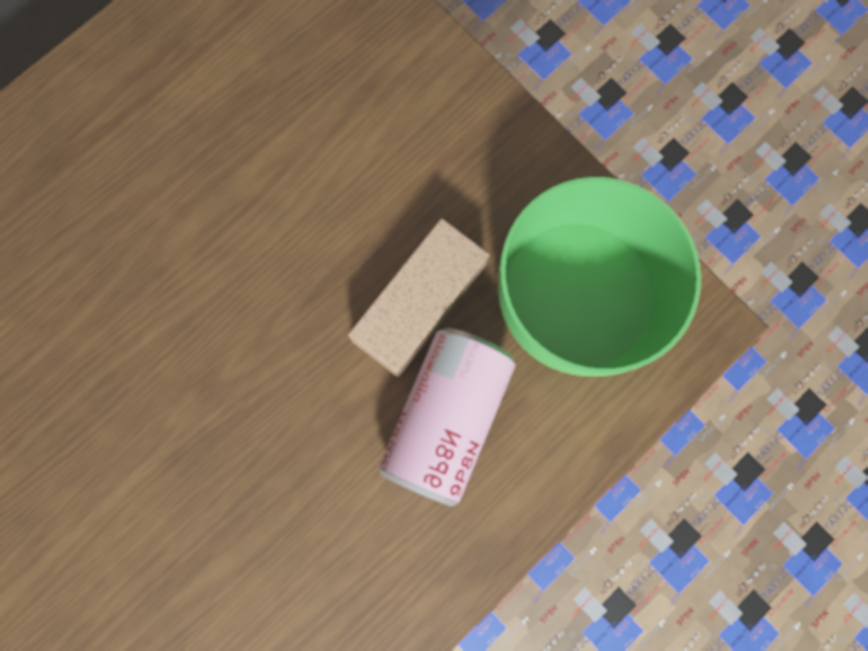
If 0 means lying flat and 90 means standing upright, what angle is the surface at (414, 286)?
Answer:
0 deg
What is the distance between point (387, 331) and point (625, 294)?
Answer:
20.4 cm
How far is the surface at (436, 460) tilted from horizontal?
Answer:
7 deg
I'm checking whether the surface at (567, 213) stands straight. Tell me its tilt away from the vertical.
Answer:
10 deg
